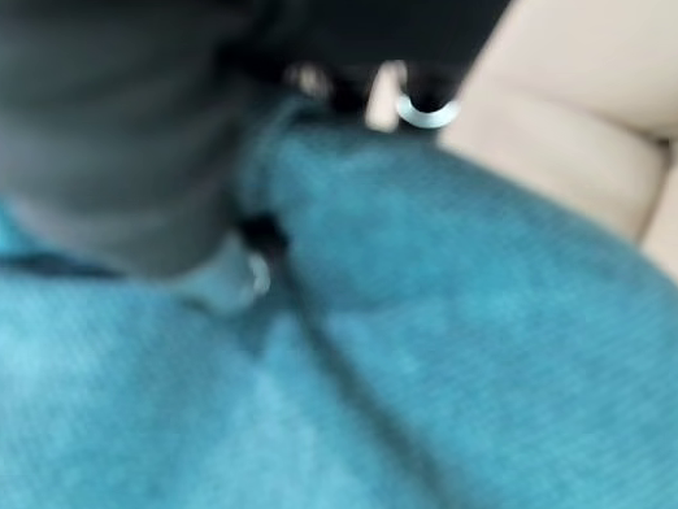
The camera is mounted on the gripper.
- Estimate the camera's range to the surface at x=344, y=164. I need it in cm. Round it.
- 8 centimetres
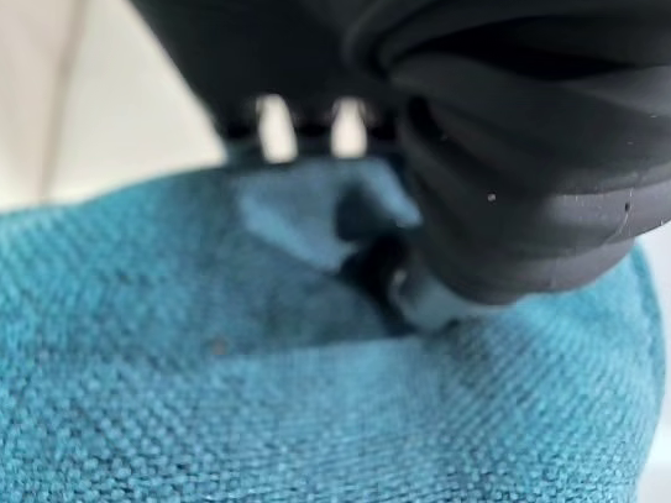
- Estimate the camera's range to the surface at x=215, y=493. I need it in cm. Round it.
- 7 centimetres
